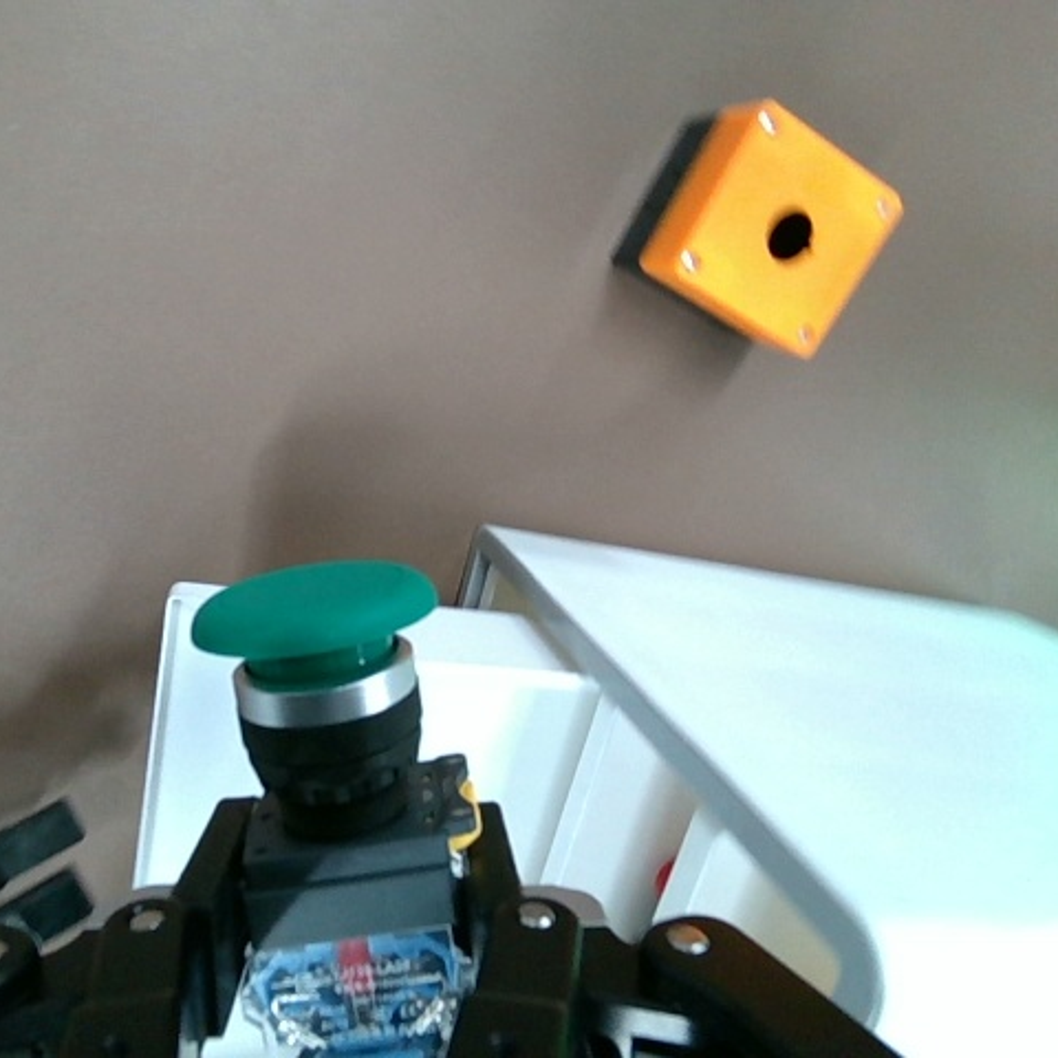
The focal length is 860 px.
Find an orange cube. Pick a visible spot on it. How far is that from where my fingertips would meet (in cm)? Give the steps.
Where the fingertips would meet: pixel (358, 843), depth: about 16.4 cm
Orange cube: pixel (763, 225), depth: about 34.0 cm
Forward = object depth - fingertip depth = 34.0 - 16.4 = 17.6 cm
Right of the fingertips: about 15.1 cm
Down from the fingertips: about -18.3 cm
Total distance = sqrt(forward^2 + right^2 + down^2) = sqrt(17.6^2 + 15.1^2 + (-18.3)^2) = 29.5 cm
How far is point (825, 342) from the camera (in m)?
0.436
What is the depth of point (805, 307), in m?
0.355
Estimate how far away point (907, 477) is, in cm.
47.7
